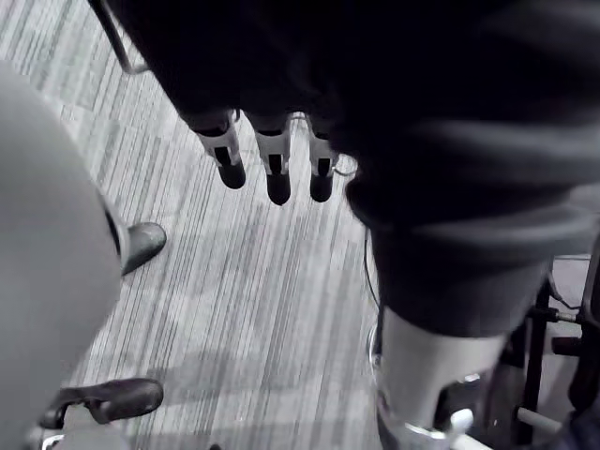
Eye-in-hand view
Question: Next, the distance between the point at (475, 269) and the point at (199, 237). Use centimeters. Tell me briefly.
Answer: Looks like 61.3 cm.

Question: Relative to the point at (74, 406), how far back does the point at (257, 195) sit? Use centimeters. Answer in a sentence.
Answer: It's 20.0 cm farther away.

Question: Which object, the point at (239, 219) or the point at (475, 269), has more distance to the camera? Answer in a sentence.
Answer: The farther one is the point at (239, 219).

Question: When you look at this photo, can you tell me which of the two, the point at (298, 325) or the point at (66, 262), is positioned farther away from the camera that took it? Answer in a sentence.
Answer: The point at (298, 325) sits farther back.

